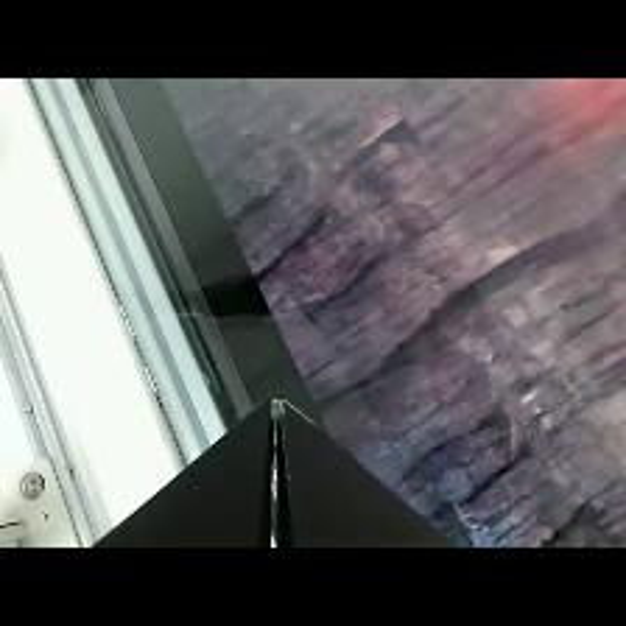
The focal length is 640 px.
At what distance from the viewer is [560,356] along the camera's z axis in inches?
15.48

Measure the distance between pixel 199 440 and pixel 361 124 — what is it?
0.248 metres

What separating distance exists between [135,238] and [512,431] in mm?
295

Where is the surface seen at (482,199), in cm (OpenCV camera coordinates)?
(13.8, -9.6, 42.0)

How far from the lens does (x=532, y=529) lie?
0.381m

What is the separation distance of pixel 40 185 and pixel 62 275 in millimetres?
82

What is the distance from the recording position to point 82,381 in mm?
474

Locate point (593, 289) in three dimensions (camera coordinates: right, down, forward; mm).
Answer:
(197, -35, 393)

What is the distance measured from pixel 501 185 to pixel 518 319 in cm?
8.9

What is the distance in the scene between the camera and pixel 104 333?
0.468 m

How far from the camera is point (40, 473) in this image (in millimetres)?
475

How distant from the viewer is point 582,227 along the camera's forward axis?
15.72 inches

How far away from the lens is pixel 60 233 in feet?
1.663

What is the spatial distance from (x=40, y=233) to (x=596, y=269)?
0.404 meters

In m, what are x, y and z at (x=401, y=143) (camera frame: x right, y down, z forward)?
(0.089, -0.140, 0.442)

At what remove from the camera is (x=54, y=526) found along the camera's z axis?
468 mm

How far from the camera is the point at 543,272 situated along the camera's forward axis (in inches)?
15.86

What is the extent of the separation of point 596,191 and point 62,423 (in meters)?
0.392
